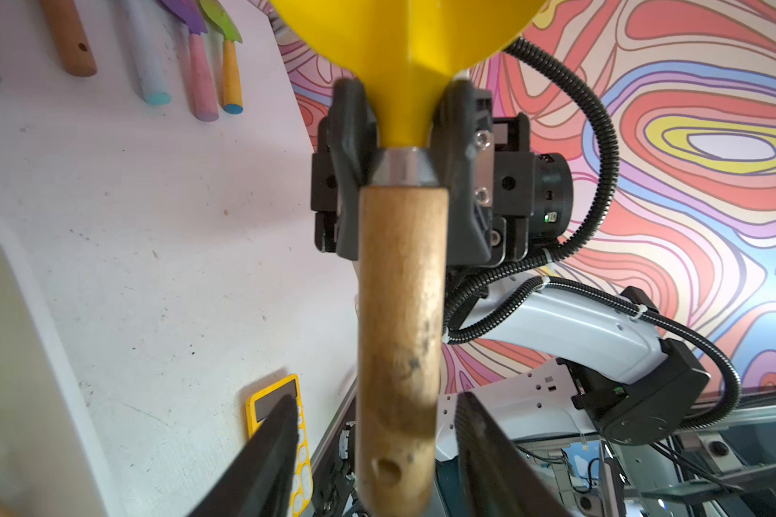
how far is the hand from the wooden handle at (63, 17) at the finger tips
(Unit: m)
0.384
